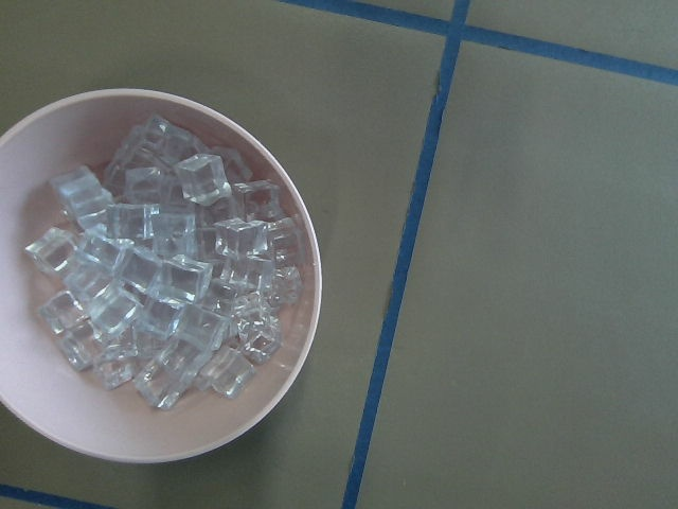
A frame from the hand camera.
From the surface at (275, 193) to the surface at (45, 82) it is 19.9 cm.
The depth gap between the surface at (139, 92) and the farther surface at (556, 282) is 10.3 cm.
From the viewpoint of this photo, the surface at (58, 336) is 31.5 cm away.
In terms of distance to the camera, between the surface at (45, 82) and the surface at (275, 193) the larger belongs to the surface at (45, 82).
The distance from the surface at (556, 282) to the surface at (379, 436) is 17.1 cm.
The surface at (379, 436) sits 36.5 cm from the camera.
